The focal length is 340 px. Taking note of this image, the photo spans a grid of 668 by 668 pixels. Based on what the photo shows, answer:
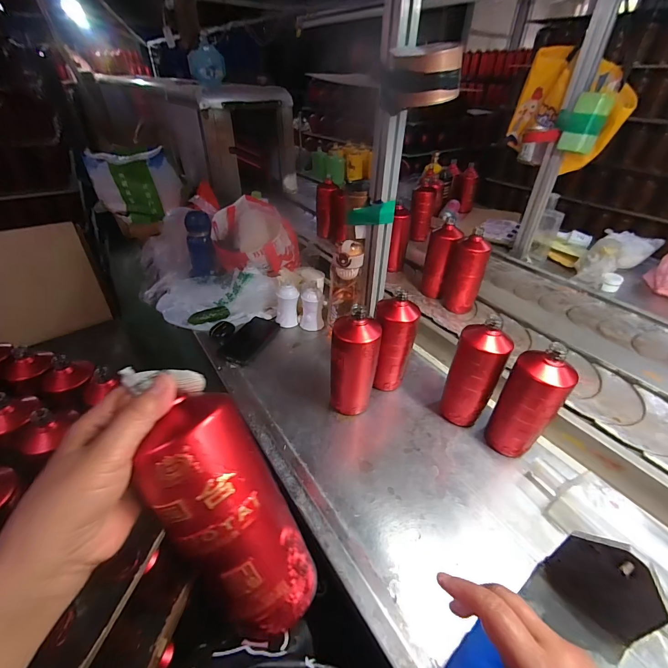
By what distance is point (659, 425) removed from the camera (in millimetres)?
617

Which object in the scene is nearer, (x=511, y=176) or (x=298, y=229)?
(x=298, y=229)

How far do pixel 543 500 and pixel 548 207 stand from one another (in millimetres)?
948

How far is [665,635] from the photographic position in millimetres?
400

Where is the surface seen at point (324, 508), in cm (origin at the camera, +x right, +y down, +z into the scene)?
(-1.4, 25.3, 49.2)

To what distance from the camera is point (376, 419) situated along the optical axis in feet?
2.12

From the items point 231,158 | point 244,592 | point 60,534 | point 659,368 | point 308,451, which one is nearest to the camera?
point 60,534

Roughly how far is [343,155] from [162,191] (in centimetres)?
118.9

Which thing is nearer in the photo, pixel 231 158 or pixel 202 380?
pixel 202 380

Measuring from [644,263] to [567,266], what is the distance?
0.957 ft

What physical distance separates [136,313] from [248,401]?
1.44 meters

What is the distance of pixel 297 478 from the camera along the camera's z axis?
52.5 cm

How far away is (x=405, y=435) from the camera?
0.62 metres

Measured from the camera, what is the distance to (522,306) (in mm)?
933

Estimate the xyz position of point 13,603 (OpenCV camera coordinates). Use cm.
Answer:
(-16.2, 13.6, 17.2)

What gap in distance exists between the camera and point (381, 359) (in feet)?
2.16

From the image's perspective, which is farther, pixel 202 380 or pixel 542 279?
pixel 542 279

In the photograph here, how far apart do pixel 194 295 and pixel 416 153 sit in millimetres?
2065

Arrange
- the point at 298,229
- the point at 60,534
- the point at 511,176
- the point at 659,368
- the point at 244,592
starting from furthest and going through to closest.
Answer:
the point at 511,176, the point at 298,229, the point at 659,368, the point at 244,592, the point at 60,534

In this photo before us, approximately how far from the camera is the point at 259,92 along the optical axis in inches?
57.70

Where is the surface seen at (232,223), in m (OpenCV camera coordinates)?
(-0.305, -0.333, 1.027)

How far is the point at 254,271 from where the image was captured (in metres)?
0.90

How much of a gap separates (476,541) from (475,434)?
204 millimetres
